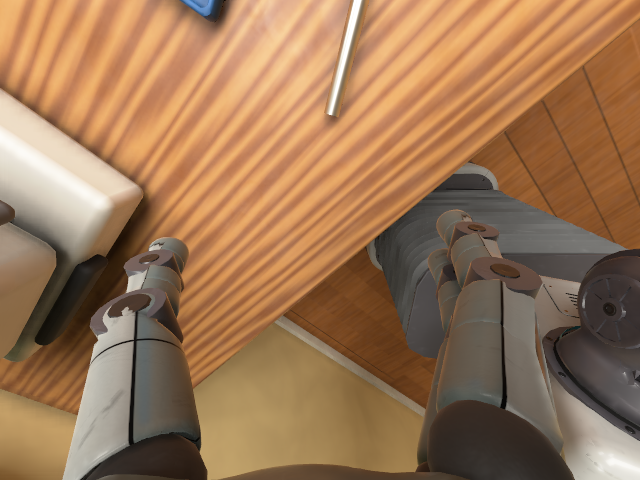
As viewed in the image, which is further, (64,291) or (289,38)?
(64,291)

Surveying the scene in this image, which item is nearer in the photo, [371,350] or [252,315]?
[252,315]

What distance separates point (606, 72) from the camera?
3.014 feet

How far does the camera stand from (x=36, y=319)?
1.251ft

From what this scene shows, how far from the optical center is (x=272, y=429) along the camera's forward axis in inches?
40.53

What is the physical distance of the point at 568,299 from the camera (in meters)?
0.323

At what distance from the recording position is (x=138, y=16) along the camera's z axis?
0.268 meters

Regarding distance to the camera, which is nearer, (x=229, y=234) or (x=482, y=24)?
(x=482, y=24)

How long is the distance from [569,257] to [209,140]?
2.208 ft

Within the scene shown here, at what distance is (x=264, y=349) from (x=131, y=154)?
3.900 ft

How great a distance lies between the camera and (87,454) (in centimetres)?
4.1

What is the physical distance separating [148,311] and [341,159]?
315 mm

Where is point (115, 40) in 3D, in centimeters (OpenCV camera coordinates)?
(-24.3, -23.7, 27.8)

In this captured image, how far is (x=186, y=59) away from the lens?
0.940ft

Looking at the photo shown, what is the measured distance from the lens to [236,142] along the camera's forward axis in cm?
33.1

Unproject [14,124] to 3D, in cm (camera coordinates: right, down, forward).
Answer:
(-35.6, -13.5, 27.3)

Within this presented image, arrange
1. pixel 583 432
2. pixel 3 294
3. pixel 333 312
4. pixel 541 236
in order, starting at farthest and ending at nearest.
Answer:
pixel 333 312
pixel 541 236
pixel 3 294
pixel 583 432

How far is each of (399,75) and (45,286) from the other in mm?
560

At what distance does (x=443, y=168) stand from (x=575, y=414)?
300 mm

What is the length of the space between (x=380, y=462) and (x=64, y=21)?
1.974 metres

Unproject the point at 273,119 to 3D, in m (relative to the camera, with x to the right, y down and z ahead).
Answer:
(-0.063, -0.164, 0.317)

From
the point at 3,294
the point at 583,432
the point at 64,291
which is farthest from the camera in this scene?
the point at 64,291

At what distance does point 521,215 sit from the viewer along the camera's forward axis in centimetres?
65.2
